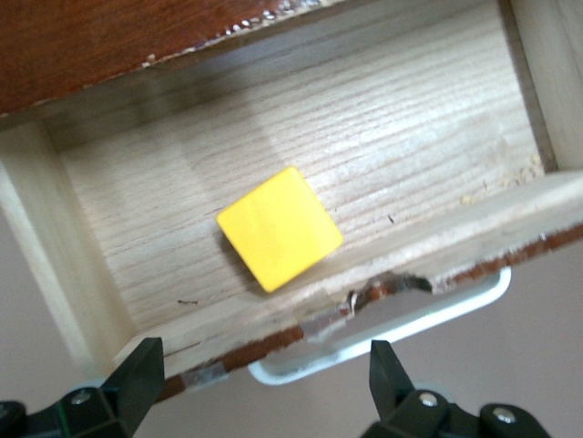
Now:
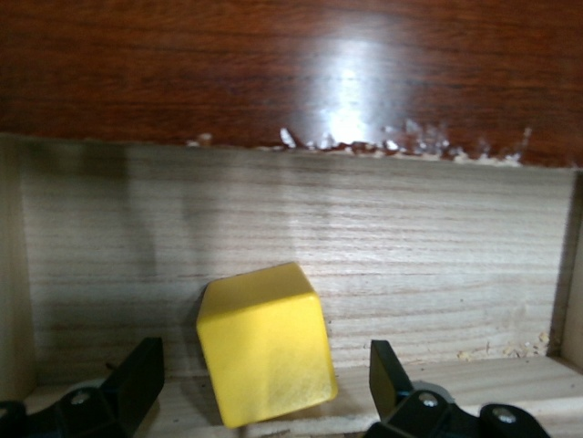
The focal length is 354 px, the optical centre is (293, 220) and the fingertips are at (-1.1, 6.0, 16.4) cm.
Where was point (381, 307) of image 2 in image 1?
[373, 183]
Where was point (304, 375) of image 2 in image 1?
[310, 232]
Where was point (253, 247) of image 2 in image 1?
[251, 172]
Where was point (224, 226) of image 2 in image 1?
[223, 164]
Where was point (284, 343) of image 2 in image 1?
[284, 211]
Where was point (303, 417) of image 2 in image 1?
[330, 274]
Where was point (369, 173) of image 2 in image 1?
[317, 79]
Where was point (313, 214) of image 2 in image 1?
[286, 129]
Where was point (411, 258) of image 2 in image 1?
[381, 133]
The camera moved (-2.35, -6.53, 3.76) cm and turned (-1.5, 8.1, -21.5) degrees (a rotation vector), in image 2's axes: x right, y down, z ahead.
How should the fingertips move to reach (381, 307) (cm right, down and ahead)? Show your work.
In image 1: (373, 183)
Lens distortion: small
Corrected for the turn = (373, 183) rotated by (1.5, -8.1, 21.5) degrees = (332, 197)
Shift in y = 197 - 307 = -110 px
Pixels from centre = 197 - 220 = -23 px
Depth = (focal length × move down - pixels from centre × move ahead) / shift = (354 × (-6.53) - (-23) × 3.76) / (-110) = (-2311.62 - (-86.48)) / (-110) = -2225.14 / (-110) = 20.2 cm
Right of the camera = (x - centre x) × depth / focal length = (381 - 293) × 20.2 / 354 = 5.0 cm
Down from the camera = (y - centre y) × depth / focal length = (307 - 220) × 20.2 / 354 = 5.0 cm
Offset = (right, down, depth) - fingertips = (5.0, 5.0, 20.2) - (-1.1, 6.0, 16.4) = (6.1, -1.0, 3.8) cm
Between the fingers? no
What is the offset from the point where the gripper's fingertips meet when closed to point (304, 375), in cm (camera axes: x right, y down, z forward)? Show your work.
In image 1: (310, 232)
Lens distortion: small
Corrected for the turn = (310, 232) rotated by (1.5, -8.1, 21.5) degrees = (257, 219)
Shift in y = 219 - 375 = -156 px
Pixels from centre = 219 - 220 = -1 px
Depth = (focal length × move down - pixels from centre × move ahead) / shift = (354 × (-6.53) - (-1) × 3.76) / (-156) = (-2311.62 - (-3.76)) / (-156) = -2307.86 / (-156) = 14.8 cm
Right of the camera = (x - centre x) × depth / focal length = (304 - 293) × 14.8 / 354 = 0.5 cm
Down from the camera = (y - centre y) × depth / focal length = (375 - 220) × 14.8 / 354 = 6.5 cm
Offset = (right, down, depth) - fingertips = (0.5, 6.5, 14.8) - (-1.1, 6.0, 16.4) = (1.6, 0.5, -1.6) cm
Between the fingers? yes
